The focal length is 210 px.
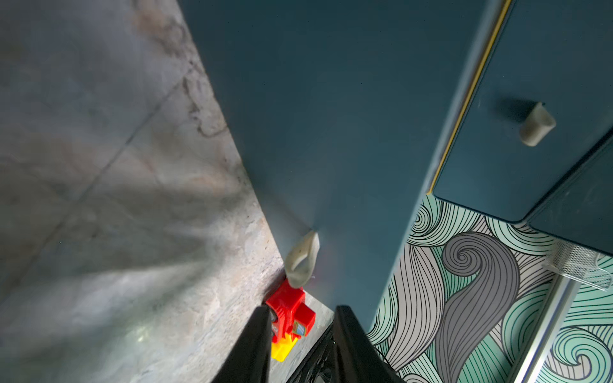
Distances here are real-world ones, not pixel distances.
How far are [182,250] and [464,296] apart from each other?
73.9 cm

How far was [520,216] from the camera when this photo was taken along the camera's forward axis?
18.2 centimetres

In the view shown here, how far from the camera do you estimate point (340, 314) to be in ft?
0.29

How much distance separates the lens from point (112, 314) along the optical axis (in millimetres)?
69

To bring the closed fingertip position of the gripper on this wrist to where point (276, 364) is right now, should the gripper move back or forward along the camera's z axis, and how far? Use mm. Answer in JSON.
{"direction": "forward", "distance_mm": 123}

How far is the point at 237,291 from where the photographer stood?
12.2cm

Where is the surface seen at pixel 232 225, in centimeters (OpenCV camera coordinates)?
(-3.3, 1.3, 10.2)

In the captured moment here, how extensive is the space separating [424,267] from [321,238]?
0.66 metres

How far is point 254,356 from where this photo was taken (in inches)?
2.65

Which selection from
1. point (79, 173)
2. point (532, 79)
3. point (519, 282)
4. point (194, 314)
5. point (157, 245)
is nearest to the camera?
point (79, 173)

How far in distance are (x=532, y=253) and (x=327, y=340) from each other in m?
0.54

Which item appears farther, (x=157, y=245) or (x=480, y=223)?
(x=480, y=223)

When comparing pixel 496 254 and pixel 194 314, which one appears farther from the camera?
pixel 496 254

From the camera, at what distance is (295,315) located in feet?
0.48

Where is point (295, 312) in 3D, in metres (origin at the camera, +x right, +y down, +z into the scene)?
(-0.005, 0.076, 0.148)

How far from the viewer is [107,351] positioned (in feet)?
0.23

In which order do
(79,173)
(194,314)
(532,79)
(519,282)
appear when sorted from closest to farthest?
(79,173) < (194,314) < (532,79) < (519,282)

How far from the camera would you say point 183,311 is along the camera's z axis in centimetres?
9.3

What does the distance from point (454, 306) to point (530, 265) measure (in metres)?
0.20

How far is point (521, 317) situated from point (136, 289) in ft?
2.60

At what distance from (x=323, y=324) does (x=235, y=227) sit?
327 millimetres

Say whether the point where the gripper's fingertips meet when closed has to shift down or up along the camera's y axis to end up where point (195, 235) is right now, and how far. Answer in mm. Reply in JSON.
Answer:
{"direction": "up", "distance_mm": 35}

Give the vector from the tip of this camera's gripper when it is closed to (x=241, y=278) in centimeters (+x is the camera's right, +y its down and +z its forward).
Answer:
(-3.4, -0.6, 2.7)

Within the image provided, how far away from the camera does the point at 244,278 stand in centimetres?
12.4

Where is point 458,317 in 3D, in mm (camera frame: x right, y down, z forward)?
(428, 315, 588)

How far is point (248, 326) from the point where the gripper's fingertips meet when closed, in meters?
0.03

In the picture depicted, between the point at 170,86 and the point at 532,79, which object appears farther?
the point at 532,79
